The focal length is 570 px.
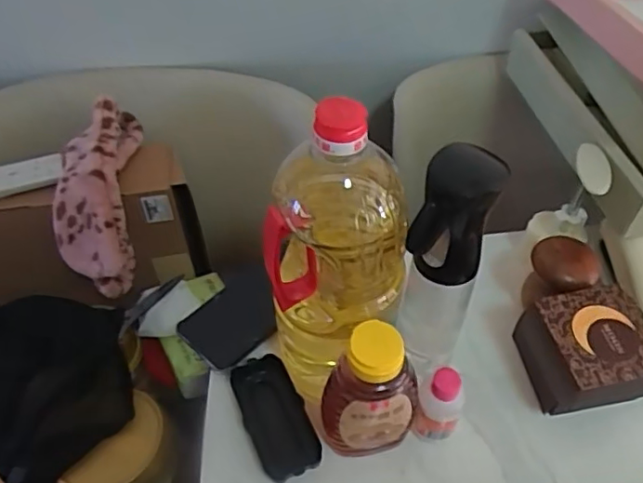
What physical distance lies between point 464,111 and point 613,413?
15.47 inches

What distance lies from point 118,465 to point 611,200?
0.581 m

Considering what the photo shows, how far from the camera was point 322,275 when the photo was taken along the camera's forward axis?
0.477 meters

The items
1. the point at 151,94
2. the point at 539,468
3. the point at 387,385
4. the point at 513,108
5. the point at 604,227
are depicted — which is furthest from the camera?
the point at 151,94

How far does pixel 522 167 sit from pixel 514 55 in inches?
5.63

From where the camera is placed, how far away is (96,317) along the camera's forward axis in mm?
661

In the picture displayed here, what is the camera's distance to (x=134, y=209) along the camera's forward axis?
26.62 inches

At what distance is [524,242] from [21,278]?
608 millimetres

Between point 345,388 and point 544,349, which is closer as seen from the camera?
point 345,388

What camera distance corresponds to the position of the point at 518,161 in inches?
29.46

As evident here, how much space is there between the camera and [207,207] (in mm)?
905

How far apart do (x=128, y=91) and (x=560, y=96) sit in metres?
0.563

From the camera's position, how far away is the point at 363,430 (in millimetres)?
456

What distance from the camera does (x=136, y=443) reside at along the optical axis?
0.626 m

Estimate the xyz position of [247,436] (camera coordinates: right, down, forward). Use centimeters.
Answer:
(-6.6, 17.3, 51.3)

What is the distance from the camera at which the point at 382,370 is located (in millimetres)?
402

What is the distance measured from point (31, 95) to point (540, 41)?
61.7 centimetres

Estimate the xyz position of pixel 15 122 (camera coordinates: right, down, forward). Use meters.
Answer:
(-0.370, -0.144, 0.691)

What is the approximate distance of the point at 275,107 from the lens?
748 mm

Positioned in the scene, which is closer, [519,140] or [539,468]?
[539,468]

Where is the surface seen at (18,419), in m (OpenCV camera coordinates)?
(-0.357, 0.209, 0.678)

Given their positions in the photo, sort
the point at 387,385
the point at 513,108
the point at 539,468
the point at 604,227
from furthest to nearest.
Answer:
the point at 513,108 → the point at 604,227 → the point at 539,468 → the point at 387,385

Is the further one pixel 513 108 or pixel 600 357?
pixel 513 108
